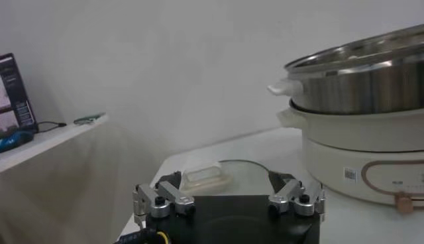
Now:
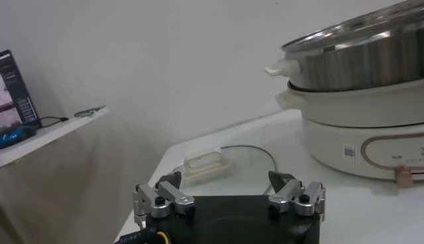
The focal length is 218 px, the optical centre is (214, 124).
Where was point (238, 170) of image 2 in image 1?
[236, 186]
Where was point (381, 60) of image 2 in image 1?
[383, 88]
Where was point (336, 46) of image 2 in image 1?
[339, 71]
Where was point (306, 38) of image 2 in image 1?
[309, 58]
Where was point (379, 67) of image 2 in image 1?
[381, 94]
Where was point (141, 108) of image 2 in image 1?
[141, 117]
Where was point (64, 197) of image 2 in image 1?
[56, 204]
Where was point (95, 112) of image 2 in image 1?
[94, 120]
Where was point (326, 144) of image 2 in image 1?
[326, 164]
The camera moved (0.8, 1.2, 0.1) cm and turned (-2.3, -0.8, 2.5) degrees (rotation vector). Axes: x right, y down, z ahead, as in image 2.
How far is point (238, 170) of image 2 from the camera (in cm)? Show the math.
Same point in image 1: (236, 186)
Lens distortion: small
Without the rotation = (236, 186) rotated by (2.3, 0.8, -2.5) degrees = (241, 176)
Shift in y = 176 − 170 = 6 px, too small to triangulate
Depth by eye ≈ 47.4 cm
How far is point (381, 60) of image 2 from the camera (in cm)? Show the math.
Same point in image 1: (383, 88)
Lens distortion: small
Without the rotation = (383, 88) rotated by (2.3, 0.8, -2.5) degrees = (387, 71)
Shift in y = 71 − 60 = 11 px
Pixels from centre = 71 − 124 = -53 px
Depth = (focal length × move down − pixels from centre × move ahead) / shift = (218 × 1.2 − (-53) × 0.1) / 11 = (261.6 − (-5.3)) / 11 = 266.9 / 11 = 24.3 cm
